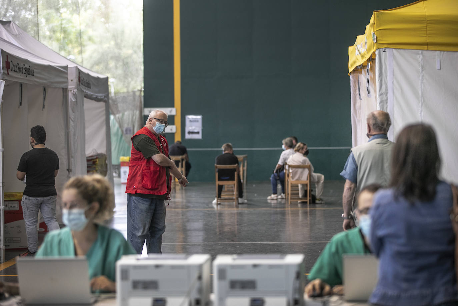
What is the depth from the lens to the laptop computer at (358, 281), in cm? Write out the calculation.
Opposite edges: (360, 254), (360, 301)
Real size across the view ≈ 20.4 cm
Size in pixels = 301 - 254 = 47 px
Focal length ≈ 960 px
Depth = focal length · real size / size in pixels = 960 · 20.4 / 47 = 416.7 cm
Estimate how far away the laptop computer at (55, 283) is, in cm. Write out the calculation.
Opposite edges: (18, 280), (89, 280)
Real size across the view ≈ 30.8 cm
Size in pixels = 89 - 18 = 71 px
Depth = focal length · real size / size in pixels = 960 · 30.8 / 71 = 416.5 cm
